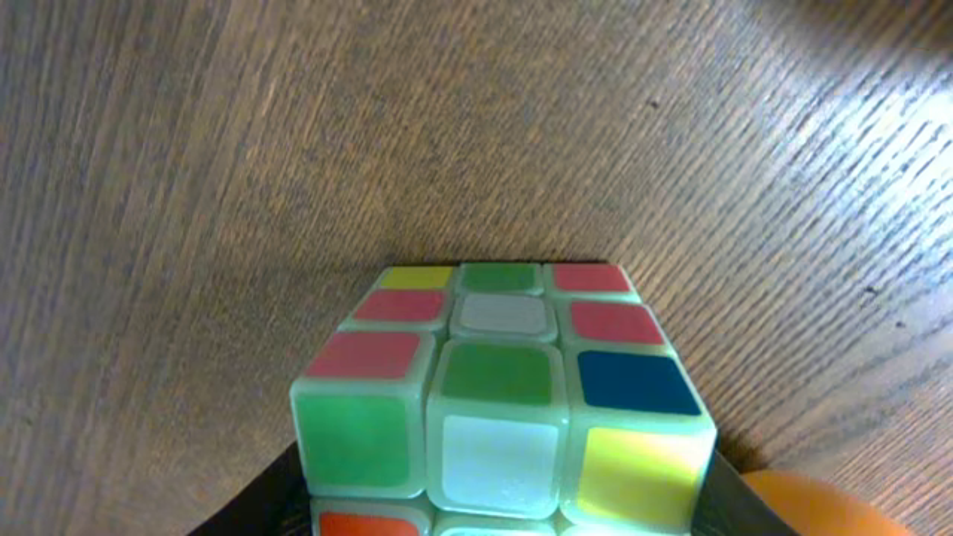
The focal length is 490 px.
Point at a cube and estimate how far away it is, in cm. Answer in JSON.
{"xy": [498, 411], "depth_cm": 6.3}
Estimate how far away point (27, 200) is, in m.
0.12
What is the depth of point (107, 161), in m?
0.12
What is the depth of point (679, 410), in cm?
6.3
